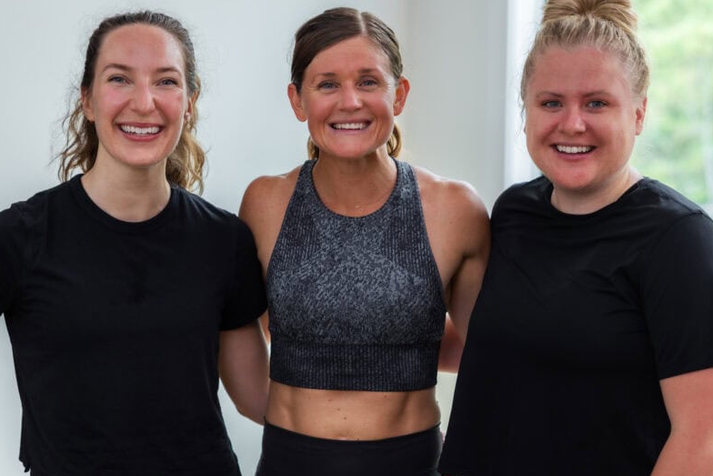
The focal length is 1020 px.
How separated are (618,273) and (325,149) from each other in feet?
1.85

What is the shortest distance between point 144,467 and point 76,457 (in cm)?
10

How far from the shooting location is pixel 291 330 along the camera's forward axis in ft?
5.91

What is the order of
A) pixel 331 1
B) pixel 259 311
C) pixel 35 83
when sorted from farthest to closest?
1. pixel 331 1
2. pixel 35 83
3. pixel 259 311

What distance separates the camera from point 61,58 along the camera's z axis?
2268 mm

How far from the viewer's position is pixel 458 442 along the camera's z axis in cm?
167

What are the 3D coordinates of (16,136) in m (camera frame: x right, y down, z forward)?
(-0.73, -0.22, 2.19)

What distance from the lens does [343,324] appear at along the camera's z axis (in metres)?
1.77

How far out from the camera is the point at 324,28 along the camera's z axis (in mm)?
1804

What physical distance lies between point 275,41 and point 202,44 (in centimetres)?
24

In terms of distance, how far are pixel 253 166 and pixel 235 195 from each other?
0.33 ft

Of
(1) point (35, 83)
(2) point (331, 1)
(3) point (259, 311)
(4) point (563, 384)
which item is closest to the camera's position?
(4) point (563, 384)

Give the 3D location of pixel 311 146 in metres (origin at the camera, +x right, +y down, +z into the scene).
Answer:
(-0.09, -0.18, 2.01)

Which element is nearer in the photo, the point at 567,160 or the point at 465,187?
the point at 567,160

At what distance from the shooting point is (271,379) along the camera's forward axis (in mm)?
1876

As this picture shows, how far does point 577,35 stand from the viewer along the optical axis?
5.10ft

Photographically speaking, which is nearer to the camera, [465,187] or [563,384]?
[563,384]

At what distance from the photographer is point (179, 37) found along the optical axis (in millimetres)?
1729

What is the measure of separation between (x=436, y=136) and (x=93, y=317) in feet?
5.62

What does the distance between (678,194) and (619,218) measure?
10cm

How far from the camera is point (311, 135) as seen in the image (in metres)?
1.85

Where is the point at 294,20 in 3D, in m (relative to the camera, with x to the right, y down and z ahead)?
(-0.17, -0.59, 2.81)

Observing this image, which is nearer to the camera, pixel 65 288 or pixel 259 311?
pixel 65 288
